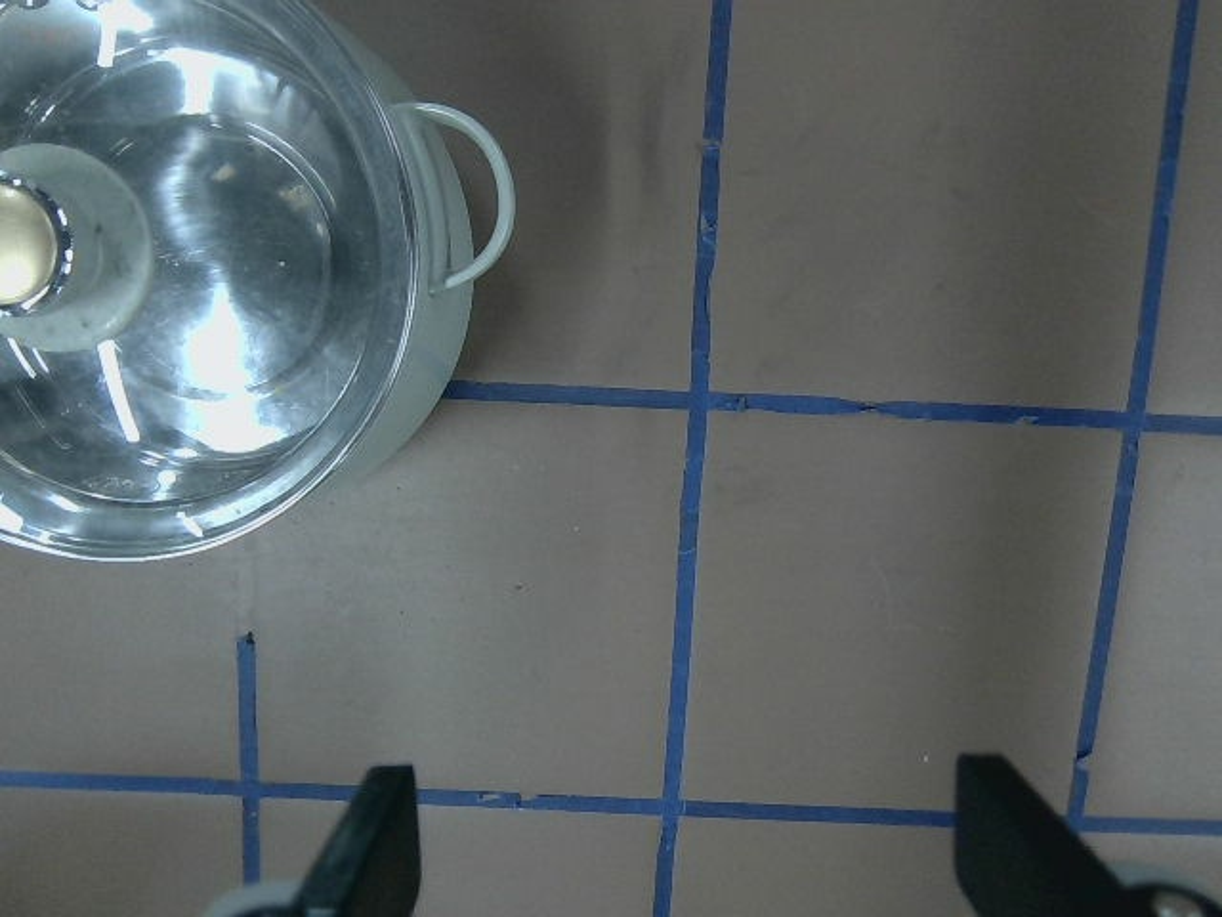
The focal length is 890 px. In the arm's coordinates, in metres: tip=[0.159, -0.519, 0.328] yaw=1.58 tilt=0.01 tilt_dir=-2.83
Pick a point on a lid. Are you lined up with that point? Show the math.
Lid: pixel (210, 253)
Spot straight below the gripper: (640, 504)
Offset right in the picture ≈ -0.183 m
Offset up in the picture ≈ 0.128 m
Picture right, in the arm's axes = (cos(yaw), sin(yaw)) = (cos(1.58), sin(1.58)) = (-0.009, 1.000)
Picture up, in the arm's axes = (-sin(yaw), cos(yaw)) = (-1.000, -0.009)
Move = offset right × picture right + offset up × picture up = -0.183 × (-0.009, 1.000) + 0.128 × (-1.000, -0.009) = (-0.126, -0.184) m
Goal = tip + move = (0.159, -0.519) + (-0.126, -0.184) = (0.033, -0.703) m
Length of the move = √((-0.126)² + (-0.184)²) = 0.223 m
Lined up (within 0.02 m)? 0.223 ≥ 0.02, so no
